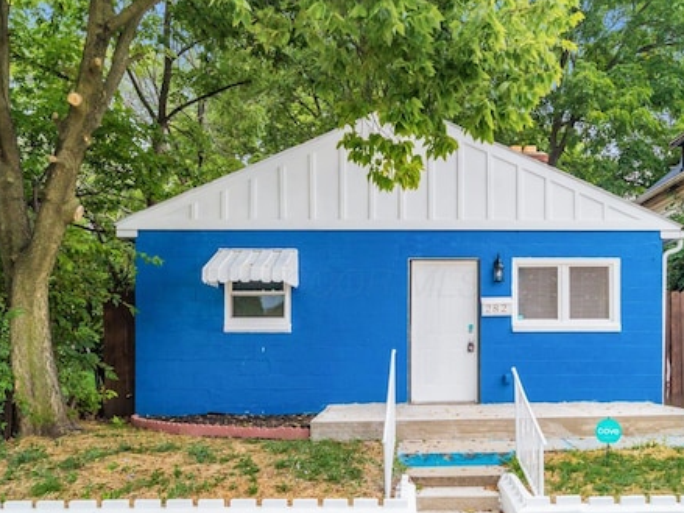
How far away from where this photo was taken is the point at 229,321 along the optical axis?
824cm

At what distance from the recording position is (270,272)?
7.68 m

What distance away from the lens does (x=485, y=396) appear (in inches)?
315

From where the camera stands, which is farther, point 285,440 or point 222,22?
point 222,22

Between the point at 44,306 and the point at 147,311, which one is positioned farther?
the point at 147,311

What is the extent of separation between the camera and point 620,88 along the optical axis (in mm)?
17253

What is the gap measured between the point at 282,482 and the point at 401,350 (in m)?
3.28

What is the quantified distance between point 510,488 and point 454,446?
62.8 inches

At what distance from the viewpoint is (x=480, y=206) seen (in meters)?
8.12

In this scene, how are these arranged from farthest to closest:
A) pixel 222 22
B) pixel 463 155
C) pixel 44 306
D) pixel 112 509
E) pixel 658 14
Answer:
pixel 658 14 > pixel 222 22 > pixel 463 155 > pixel 44 306 > pixel 112 509

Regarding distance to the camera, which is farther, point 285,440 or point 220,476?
point 285,440

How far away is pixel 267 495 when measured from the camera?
15.9 ft

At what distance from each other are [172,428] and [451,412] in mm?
3299

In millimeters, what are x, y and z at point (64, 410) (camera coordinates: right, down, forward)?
(-2920, 1636, 6790)

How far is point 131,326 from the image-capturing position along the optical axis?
8642 mm

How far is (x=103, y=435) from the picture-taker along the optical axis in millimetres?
6764

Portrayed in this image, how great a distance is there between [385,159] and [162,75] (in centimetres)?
898

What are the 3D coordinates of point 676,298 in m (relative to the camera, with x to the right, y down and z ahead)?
(4.67, 0.58, 8.48)

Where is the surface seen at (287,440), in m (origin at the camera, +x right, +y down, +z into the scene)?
(-0.58, 1.99, 6.77)

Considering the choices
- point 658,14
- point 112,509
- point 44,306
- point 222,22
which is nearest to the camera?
point 112,509

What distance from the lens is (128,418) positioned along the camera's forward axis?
8.44 meters

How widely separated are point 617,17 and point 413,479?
55.8 feet

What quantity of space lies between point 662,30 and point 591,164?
408 centimetres
